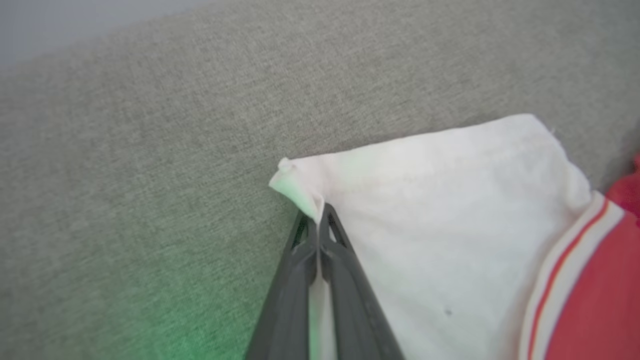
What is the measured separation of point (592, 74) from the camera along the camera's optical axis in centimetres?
15.8

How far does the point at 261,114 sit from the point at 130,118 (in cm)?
6.4

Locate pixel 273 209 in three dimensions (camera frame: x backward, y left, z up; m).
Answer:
(-0.115, 0.021, -0.018)

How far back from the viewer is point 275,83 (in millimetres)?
131

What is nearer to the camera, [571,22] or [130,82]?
[130,82]

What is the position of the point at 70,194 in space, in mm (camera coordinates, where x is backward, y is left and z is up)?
(-109, 113, -11)

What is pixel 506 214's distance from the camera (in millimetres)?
121

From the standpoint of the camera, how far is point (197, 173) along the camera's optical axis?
116 millimetres

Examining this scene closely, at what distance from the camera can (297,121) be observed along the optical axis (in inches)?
4.99

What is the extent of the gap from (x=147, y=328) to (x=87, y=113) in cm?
10.5

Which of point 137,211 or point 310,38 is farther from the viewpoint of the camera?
point 310,38

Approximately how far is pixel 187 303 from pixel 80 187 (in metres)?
0.072

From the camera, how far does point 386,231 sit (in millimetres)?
113

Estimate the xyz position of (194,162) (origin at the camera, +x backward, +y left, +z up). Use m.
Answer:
(-0.117, 0.059, 0.004)

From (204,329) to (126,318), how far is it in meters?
0.032

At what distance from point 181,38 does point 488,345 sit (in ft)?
0.688

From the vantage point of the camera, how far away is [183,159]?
117 millimetres

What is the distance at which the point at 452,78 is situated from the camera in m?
0.143

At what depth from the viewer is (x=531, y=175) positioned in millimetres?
126

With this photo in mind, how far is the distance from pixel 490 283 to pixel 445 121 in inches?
3.27

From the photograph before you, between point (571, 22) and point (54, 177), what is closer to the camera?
point (54, 177)
